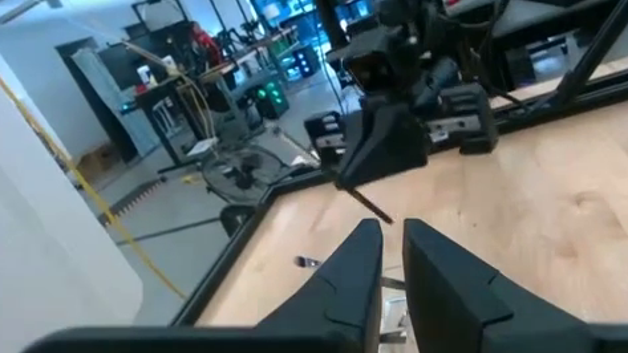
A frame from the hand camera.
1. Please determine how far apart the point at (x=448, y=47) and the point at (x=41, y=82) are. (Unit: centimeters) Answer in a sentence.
The distance of the point at (x=448, y=47) from the point at (x=41, y=82) is about 518 cm.
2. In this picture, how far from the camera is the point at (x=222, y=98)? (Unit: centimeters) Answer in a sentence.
The point at (x=222, y=98) is at a depth of 497 cm.
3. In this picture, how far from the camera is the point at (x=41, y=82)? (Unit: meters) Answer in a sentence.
The range from the camera to the point at (x=41, y=82) is 4.61 m.
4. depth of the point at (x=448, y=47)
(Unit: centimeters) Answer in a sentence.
In this image, the depth of the point at (x=448, y=47) is roughly 43 cm.
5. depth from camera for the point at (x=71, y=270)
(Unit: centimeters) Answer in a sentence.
Measured from the camera, the point at (x=71, y=270) is 23 cm away.
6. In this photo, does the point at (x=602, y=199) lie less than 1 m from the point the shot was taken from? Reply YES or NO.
YES
